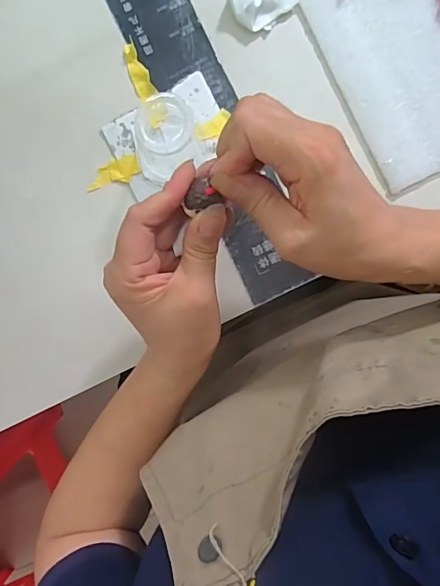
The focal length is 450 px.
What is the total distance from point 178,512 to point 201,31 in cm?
34.5

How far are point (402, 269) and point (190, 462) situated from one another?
16.6 centimetres

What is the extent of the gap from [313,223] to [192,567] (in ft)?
0.59

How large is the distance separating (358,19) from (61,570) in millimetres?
448

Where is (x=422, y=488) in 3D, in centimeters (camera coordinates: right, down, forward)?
(9.2, 9.0, 21.1)

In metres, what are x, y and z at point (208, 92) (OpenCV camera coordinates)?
(-0.010, -0.157, 0.351)

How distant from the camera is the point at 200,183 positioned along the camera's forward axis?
24.5cm

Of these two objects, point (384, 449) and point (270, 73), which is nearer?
point (384, 449)

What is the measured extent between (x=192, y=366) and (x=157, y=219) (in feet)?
0.31

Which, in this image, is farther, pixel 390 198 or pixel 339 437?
pixel 390 198

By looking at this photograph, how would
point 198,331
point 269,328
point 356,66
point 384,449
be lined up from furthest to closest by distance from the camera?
1. point 269,328
2. point 356,66
3. point 198,331
4. point 384,449

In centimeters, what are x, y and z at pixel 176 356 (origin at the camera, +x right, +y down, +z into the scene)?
(-2.7, 3.8, 26.7)

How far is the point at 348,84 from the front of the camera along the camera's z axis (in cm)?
34.8

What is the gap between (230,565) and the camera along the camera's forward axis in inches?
8.42

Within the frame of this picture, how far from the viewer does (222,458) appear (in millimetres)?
260

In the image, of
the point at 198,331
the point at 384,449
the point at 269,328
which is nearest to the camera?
the point at 384,449

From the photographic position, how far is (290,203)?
0.24 meters

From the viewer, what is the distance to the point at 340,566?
0.20 m

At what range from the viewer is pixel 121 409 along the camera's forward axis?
0.31 metres

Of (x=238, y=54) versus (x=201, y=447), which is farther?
(x=238, y=54)

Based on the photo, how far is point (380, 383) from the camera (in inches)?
8.92

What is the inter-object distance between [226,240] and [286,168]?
0.14m

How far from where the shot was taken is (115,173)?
0.35 m
